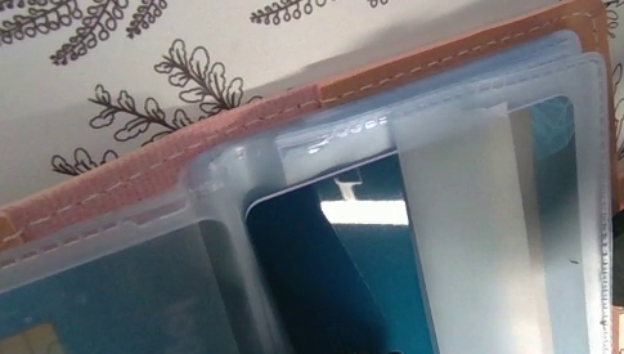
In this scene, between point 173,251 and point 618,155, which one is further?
point 618,155

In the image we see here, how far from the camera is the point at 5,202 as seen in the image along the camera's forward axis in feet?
0.237

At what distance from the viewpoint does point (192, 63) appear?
3.00 inches

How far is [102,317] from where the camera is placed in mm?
68

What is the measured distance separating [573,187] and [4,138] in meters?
0.084

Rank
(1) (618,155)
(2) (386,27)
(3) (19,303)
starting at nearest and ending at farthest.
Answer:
(3) (19,303), (2) (386,27), (1) (618,155)

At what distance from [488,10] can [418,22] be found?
0.014 meters

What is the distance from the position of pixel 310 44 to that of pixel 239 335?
4.2 centimetres

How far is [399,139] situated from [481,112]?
14 mm

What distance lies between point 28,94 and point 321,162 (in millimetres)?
37

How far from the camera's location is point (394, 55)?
87mm

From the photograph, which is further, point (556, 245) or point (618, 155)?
point (618, 155)

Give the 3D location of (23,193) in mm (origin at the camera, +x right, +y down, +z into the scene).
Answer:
(-36, 2, 73)

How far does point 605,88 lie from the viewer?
86mm

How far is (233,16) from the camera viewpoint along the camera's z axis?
0.076m

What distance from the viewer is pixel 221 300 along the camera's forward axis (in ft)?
0.244

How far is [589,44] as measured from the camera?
0.098 m

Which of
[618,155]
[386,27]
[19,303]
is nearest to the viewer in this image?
[19,303]

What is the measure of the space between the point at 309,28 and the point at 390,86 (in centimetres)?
1.5

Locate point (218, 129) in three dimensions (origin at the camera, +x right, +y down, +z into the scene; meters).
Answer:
(-0.013, -0.007, 0.078)

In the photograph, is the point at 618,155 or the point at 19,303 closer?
the point at 19,303

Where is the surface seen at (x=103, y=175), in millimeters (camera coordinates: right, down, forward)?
(-26, 0, 73)

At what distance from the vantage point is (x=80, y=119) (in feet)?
0.240
